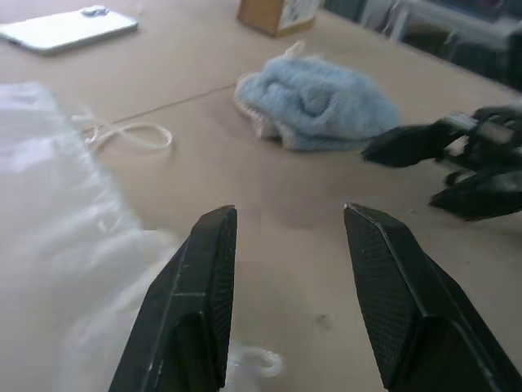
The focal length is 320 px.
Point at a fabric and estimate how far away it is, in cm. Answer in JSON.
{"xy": [316, 104], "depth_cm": 26.1}
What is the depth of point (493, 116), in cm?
21.5
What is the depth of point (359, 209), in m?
0.093
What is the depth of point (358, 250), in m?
0.092
